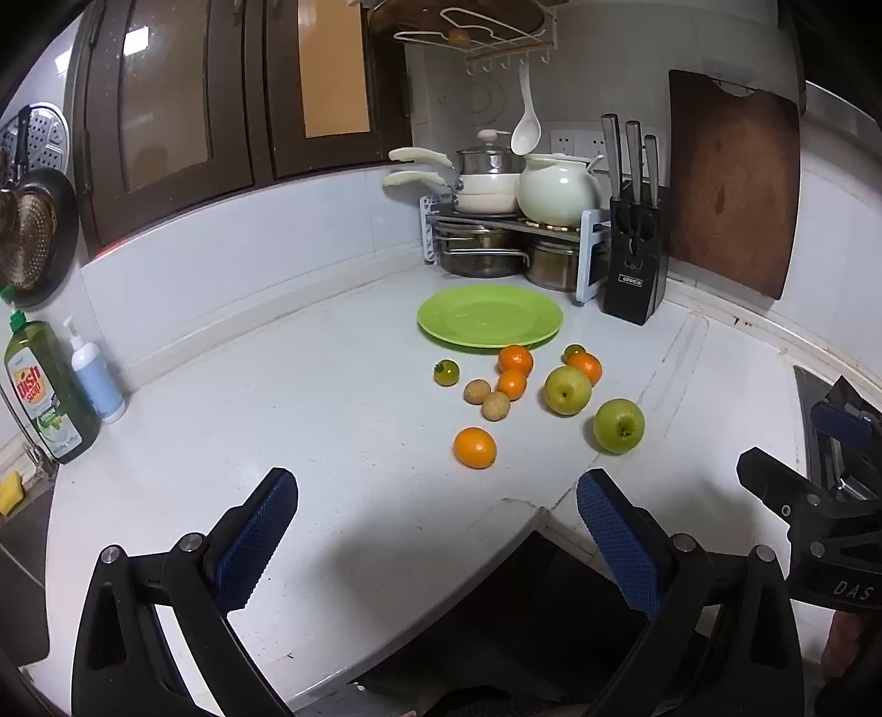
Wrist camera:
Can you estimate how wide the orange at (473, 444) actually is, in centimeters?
I'd say 3.6 centimeters.

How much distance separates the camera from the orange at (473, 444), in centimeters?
The depth is 28.0 centimeters.

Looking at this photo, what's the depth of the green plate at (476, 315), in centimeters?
I'd say 53.5 centimeters.

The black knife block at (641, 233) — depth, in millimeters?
Maybe 409 millimeters.

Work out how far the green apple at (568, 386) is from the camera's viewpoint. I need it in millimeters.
I'd say 314 millimeters.

